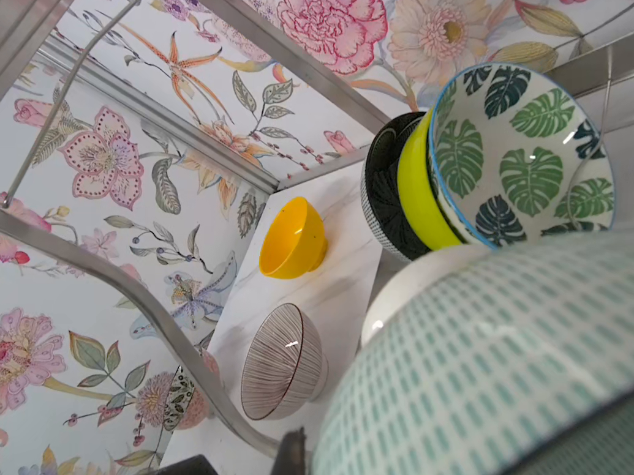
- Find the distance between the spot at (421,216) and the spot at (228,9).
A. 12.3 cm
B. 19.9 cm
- B.
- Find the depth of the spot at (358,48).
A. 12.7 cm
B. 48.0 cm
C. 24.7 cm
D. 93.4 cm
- B.
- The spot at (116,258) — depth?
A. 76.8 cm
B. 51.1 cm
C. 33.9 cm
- A.
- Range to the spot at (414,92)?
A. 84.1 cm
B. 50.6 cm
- B.
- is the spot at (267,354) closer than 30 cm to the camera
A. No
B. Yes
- A.
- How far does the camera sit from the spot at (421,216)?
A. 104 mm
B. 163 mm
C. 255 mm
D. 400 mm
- C.
